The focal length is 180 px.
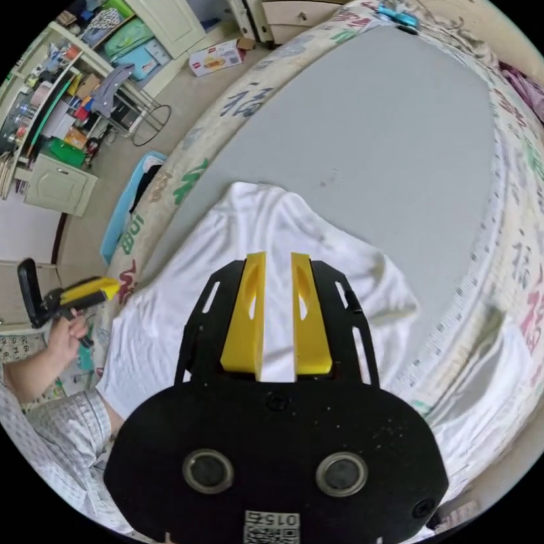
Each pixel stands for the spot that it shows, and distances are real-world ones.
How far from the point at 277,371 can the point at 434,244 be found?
0.270 m

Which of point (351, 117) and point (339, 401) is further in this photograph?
point (351, 117)

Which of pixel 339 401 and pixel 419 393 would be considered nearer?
pixel 339 401

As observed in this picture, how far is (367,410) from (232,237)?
23.2 centimetres

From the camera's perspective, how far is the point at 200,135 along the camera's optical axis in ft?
0.947

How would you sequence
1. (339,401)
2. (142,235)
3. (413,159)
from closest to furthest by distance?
(339,401) → (413,159) → (142,235)

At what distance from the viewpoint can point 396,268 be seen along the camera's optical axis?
0.192m

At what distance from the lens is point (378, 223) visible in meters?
0.202

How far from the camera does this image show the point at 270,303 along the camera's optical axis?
23.2 cm

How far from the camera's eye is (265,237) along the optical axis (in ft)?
0.757

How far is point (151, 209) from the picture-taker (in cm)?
30.3

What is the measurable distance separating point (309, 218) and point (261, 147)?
0.136 meters

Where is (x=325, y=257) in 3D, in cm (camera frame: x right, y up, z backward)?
(6.5, 1.7, -21.8)

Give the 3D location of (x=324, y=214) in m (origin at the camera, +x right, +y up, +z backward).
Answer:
(0.066, 0.071, -0.217)

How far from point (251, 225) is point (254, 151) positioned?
0.387 feet

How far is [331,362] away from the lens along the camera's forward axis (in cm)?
6.1

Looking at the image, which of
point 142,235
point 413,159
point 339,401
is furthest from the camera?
point 142,235

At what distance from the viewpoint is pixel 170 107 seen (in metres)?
0.831

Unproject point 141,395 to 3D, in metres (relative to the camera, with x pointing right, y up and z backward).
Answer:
(-0.281, -0.268, -0.289)

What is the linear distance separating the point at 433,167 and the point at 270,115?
270 millimetres

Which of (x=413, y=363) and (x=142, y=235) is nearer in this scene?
(x=413, y=363)

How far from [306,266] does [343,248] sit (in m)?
0.128

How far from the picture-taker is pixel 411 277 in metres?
0.193
